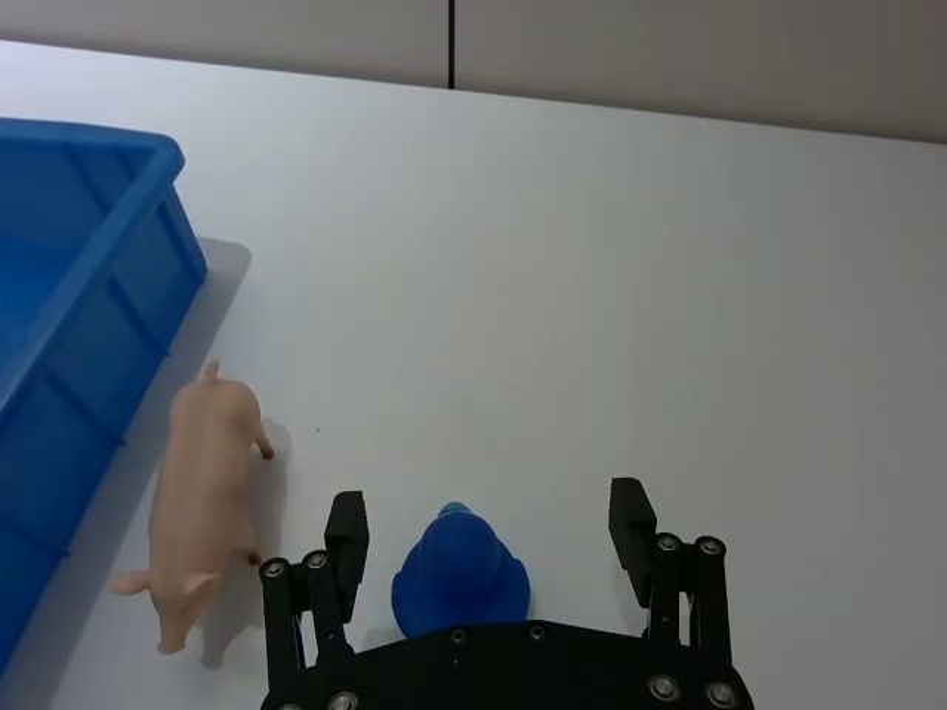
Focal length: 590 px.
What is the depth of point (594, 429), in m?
0.265
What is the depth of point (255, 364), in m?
0.279
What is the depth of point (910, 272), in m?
0.326
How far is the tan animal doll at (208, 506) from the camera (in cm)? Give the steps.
Actual span ~ 9.0 cm
Edge pixels: (160, 648), (249, 388)
Span in pixels = sqrt((249 - 160)**2 + (648 - 388)**2) = 275 px
Depth = focal length * actual span / span in pixels = 590 * 9.0 / 275 = 19.3 cm
